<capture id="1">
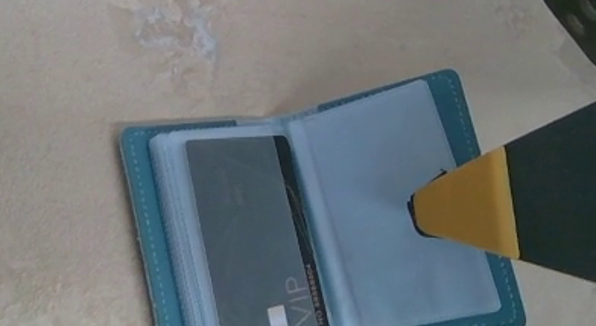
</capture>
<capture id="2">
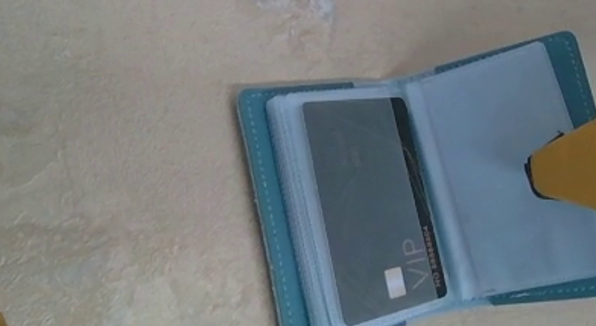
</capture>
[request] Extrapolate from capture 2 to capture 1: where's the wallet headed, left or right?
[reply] Left
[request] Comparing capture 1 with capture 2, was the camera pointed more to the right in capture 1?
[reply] Yes
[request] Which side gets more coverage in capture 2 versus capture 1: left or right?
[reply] Left
